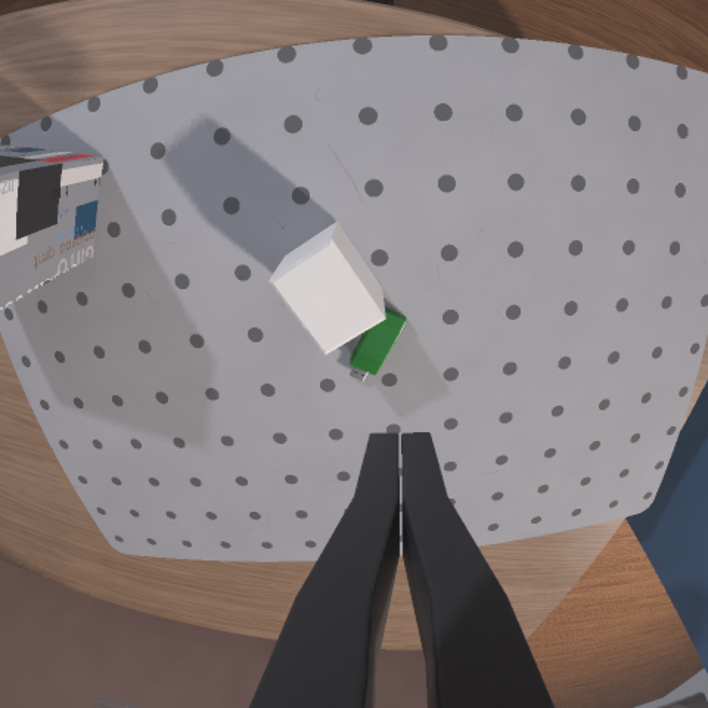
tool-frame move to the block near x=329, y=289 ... Left: 2.7 cm, up: 4.0 cm and forward: 5.4 cm.
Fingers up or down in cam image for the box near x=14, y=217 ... Up.
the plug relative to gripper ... Left: 1.1 cm, up: 0.4 cm and forward: 9.4 cm.
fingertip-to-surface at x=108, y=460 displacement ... Left: 19.5 cm, down: 8.0 cm and forward: 9.9 cm.
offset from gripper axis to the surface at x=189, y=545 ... Left: 15.7 cm and down: 16.2 cm.
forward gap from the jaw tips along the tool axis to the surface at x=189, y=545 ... 11.2 cm.
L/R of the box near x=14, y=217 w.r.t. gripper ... Left.
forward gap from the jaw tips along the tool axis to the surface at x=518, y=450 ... 11.8 cm.
